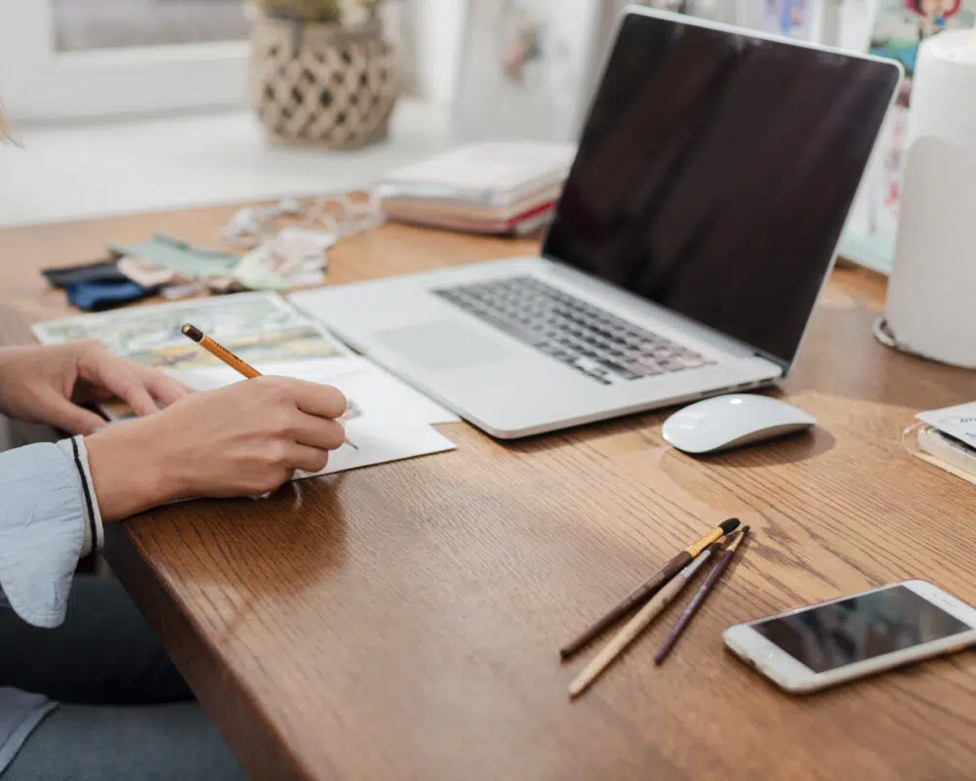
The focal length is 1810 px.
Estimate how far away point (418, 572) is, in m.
1.059
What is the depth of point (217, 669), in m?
0.992
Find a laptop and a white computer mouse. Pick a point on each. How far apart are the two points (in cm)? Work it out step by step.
Laptop: at (648, 240), depth ~ 142.0 cm
White computer mouse: at (732, 423), depth ~ 119.6 cm
Gap in the image plane ~ 14.3 cm
Depth gap = 142.0 - 119.6 = 22.4 cm
Straight-line distance = sqrt(gap in the image plane**2 + depth gap**2) = sqrt(14.3**2 + 22.4**2) = 26.6 cm
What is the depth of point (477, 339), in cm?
134.2
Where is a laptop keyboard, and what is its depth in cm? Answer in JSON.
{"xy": [572, 329], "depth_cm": 136.0}
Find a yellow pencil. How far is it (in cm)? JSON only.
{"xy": [232, 358], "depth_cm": 117.7}
